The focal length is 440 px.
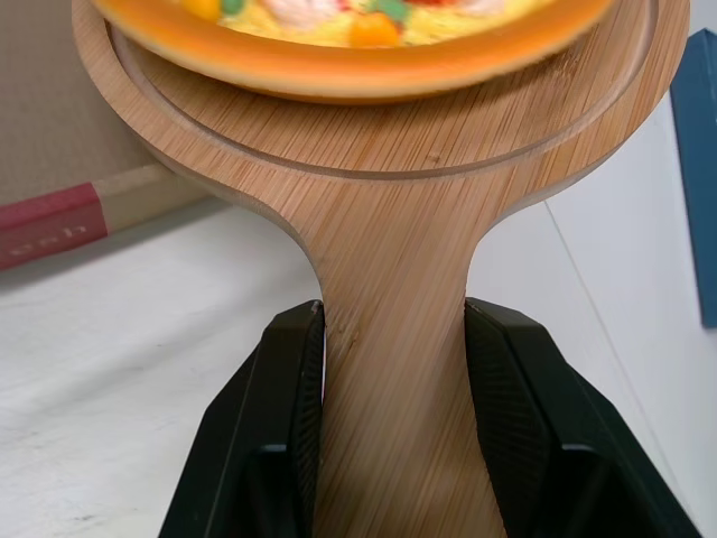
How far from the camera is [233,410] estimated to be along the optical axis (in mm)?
64

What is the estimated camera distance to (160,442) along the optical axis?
15.5 centimetres

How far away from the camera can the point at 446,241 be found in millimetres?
102

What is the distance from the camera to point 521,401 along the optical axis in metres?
0.07

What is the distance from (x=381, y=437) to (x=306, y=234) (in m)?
0.05

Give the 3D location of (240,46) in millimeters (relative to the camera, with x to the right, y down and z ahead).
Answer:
(-27, -51, 99)

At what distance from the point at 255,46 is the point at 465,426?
0.308ft

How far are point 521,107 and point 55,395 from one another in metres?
0.17

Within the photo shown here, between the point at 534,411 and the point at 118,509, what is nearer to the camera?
the point at 534,411

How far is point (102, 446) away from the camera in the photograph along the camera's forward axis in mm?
147

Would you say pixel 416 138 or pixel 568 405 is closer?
pixel 568 405

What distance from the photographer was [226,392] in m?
0.07

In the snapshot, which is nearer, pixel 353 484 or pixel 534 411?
pixel 534 411

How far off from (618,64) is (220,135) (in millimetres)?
111

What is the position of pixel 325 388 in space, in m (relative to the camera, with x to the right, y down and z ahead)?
(-0.007, 0.024, 0.089)

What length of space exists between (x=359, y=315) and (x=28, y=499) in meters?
0.13

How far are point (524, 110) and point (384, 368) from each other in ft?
0.25

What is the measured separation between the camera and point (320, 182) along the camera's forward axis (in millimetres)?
107

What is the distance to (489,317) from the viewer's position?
0.08 meters

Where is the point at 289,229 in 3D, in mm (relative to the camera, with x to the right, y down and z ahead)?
(-17, -10, 107)

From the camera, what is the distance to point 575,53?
4.76 inches

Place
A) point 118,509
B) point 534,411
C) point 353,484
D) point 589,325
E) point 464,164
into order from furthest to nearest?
point 589,325 > point 118,509 > point 464,164 > point 353,484 > point 534,411

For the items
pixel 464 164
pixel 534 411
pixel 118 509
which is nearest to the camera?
pixel 534 411
